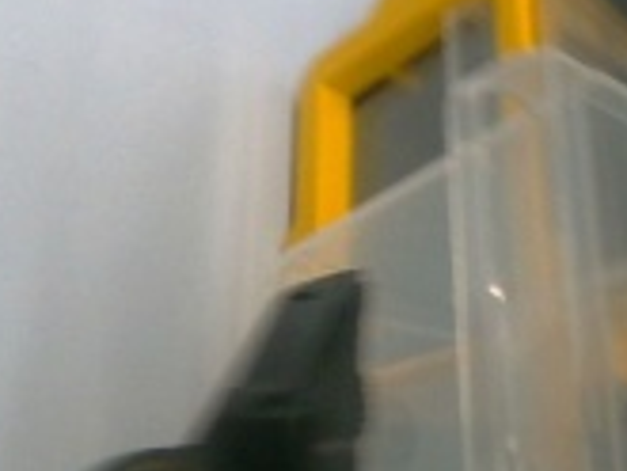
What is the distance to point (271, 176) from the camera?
13.07 inches

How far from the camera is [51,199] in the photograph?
0.275m

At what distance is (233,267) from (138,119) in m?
0.061

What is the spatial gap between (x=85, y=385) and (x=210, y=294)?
0.056m

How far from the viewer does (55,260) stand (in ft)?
0.882

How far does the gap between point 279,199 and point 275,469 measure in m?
0.256

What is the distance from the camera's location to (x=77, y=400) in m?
0.258

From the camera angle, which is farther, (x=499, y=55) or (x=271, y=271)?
(x=271, y=271)

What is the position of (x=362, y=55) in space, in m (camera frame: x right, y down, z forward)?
(0.020, -0.068, 0.318)

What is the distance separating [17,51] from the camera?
0.284 meters

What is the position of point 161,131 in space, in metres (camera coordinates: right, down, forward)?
(-0.052, -0.036, 0.308)

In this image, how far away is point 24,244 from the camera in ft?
0.867

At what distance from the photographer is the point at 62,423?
253 mm

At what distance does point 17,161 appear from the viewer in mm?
272

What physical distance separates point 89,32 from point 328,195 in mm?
99
